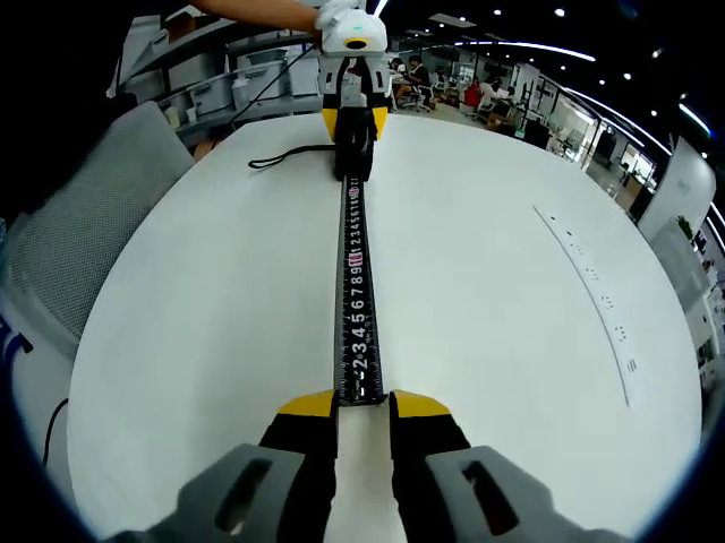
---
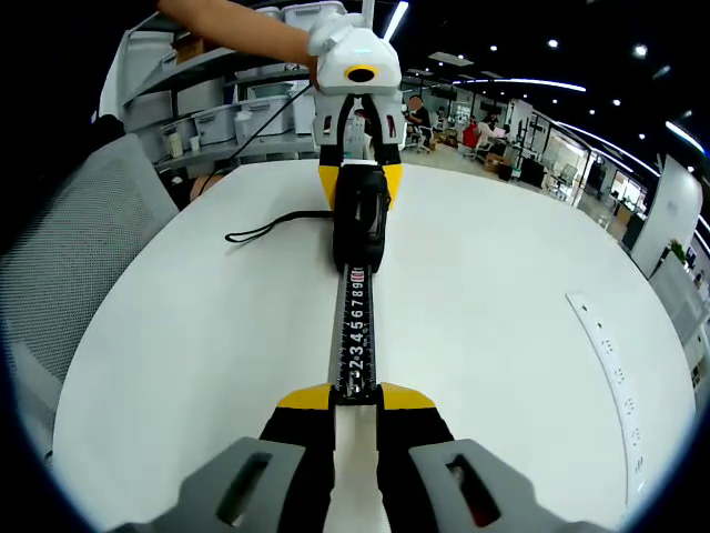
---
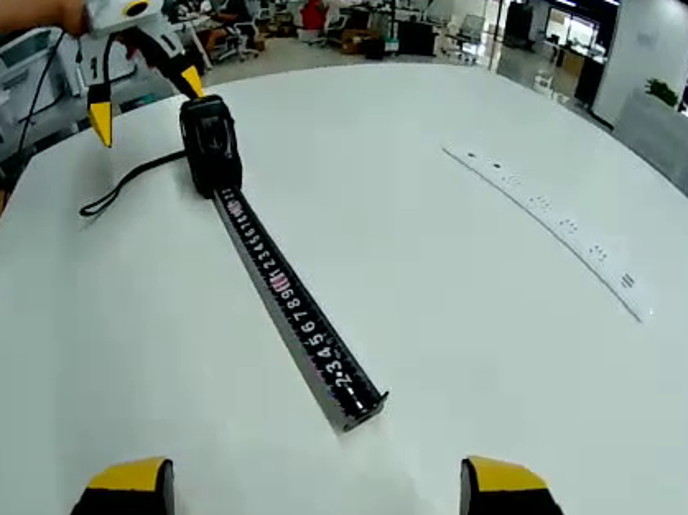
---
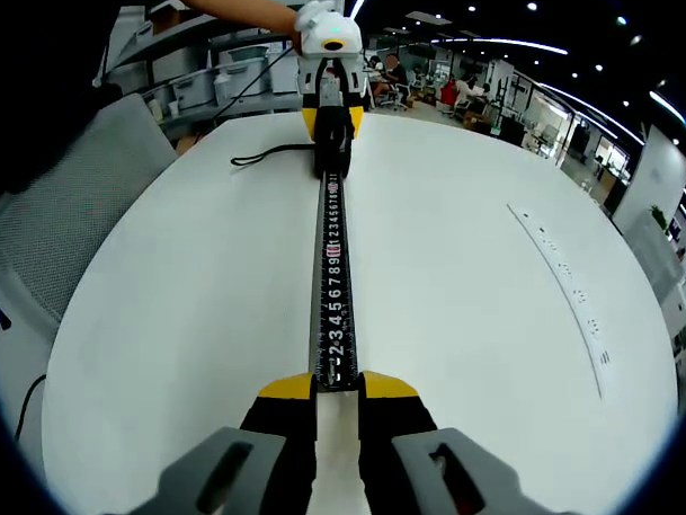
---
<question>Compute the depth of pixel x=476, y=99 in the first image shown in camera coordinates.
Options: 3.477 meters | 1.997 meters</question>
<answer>3.477 meters</answer>
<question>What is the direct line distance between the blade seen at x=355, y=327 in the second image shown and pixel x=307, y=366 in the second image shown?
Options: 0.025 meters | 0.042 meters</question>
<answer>0.042 meters</answer>
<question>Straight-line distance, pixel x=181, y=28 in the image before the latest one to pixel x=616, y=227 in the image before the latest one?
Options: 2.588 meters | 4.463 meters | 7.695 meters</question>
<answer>4.463 meters</answer>
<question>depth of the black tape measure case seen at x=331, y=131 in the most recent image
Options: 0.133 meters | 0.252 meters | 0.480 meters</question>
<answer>0.252 meters</answer>
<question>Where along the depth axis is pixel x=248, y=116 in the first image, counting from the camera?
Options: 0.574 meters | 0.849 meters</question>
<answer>0.849 meters</answer>
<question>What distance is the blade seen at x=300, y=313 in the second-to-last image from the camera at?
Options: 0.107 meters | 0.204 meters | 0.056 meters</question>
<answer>0.204 meters</answer>
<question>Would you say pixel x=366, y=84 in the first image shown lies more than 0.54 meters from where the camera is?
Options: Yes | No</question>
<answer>No</answer>
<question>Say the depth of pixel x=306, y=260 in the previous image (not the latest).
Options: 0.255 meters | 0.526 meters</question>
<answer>0.255 meters</answer>
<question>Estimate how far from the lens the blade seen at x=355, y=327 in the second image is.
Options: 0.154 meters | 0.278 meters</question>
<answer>0.154 meters</answer>
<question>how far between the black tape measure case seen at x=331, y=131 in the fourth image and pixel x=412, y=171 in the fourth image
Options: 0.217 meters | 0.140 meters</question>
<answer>0.140 meters</answer>
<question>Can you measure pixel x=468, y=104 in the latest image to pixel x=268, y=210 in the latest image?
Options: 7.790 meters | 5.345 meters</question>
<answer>5.345 meters</answer>
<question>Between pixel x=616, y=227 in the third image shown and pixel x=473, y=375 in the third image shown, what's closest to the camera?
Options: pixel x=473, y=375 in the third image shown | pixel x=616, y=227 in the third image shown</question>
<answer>pixel x=473, y=375 in the third image shown</answer>
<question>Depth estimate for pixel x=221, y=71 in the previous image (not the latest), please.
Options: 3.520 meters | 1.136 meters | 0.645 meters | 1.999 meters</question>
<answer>3.520 meters</answer>
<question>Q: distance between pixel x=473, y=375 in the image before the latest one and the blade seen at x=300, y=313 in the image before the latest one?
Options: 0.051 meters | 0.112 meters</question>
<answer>0.112 meters</answer>
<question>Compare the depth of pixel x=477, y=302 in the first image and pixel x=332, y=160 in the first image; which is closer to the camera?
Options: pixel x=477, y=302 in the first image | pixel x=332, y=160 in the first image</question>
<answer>pixel x=477, y=302 in the first image</answer>
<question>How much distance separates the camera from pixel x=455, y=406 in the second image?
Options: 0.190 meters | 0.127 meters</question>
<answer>0.127 meters</answer>
